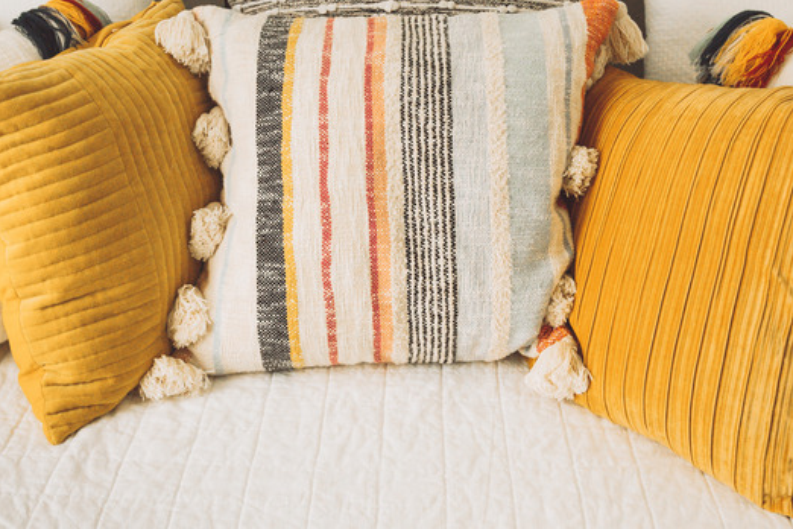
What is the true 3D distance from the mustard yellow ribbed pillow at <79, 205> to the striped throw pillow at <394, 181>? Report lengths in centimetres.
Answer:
roughly 36.9 cm
